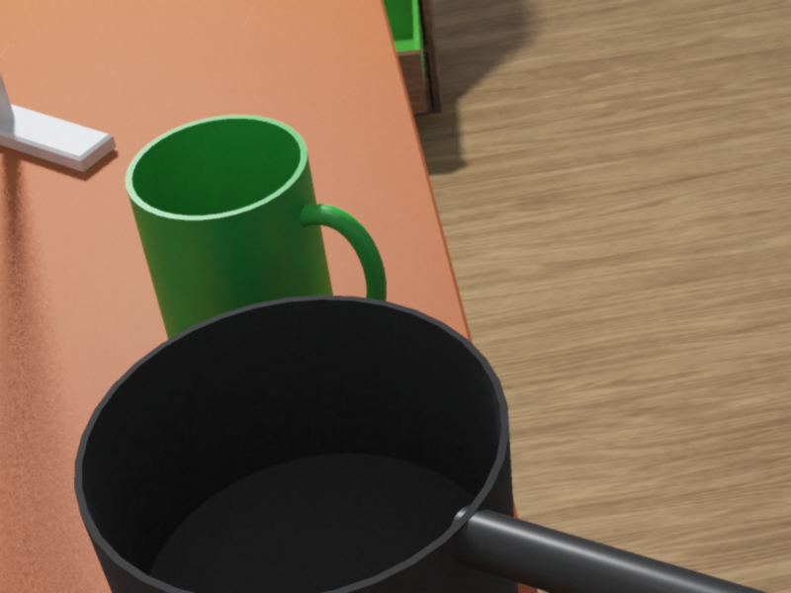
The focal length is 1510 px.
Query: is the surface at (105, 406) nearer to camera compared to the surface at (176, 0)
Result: Yep
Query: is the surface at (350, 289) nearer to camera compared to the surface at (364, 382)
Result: Nope
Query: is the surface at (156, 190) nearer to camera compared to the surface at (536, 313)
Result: Yep
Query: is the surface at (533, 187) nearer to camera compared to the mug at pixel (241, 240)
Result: Nope
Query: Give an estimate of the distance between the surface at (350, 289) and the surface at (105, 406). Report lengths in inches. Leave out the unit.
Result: 8.7
